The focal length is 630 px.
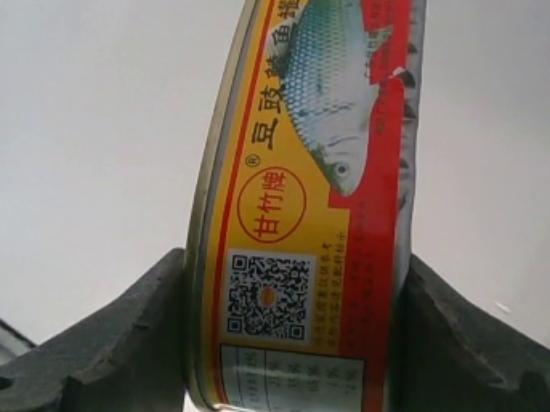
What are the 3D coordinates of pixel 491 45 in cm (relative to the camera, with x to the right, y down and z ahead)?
(13.2, -9.8, 37.5)

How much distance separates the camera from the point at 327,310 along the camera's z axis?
119 millimetres

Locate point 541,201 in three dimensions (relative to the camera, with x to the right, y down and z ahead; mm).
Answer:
(155, -3, 357)

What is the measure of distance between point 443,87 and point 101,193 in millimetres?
242

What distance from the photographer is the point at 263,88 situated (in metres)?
0.138

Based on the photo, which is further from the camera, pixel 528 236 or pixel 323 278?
pixel 528 236

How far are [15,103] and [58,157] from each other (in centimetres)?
5.9

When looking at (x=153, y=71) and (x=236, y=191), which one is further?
(x=153, y=71)

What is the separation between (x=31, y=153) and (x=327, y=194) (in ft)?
1.288

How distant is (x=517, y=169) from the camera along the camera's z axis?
0.363 m

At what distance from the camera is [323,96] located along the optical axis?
0.135 meters

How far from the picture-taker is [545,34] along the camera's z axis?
366 mm

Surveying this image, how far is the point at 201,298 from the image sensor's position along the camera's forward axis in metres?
0.124

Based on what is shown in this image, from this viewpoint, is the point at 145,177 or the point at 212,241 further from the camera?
the point at 145,177

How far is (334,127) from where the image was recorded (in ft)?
0.428

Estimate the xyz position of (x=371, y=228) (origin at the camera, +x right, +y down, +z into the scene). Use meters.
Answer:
(0.018, 0.004, 0.120)

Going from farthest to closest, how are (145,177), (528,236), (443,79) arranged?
(145,177) > (443,79) > (528,236)

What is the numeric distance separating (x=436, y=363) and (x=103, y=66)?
16.15 inches

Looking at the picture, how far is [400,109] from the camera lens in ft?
0.432

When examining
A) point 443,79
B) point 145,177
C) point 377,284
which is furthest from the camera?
point 145,177

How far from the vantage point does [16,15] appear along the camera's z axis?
48.2 cm

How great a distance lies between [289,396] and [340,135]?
54 mm

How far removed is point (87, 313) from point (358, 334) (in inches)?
13.95
